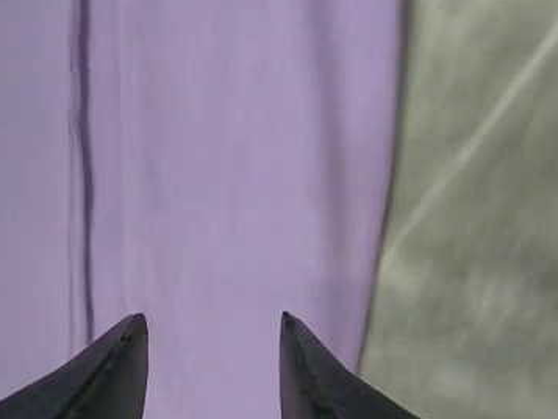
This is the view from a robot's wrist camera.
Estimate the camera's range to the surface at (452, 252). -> ~22.1 centimeters.
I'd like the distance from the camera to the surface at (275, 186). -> ~23.3 centimeters.
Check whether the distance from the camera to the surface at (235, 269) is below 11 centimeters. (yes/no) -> No.
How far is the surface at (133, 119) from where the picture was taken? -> ~24.4 centimeters.
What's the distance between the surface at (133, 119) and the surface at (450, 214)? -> ~12.6 centimeters.
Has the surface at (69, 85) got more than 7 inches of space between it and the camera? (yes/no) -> Yes.
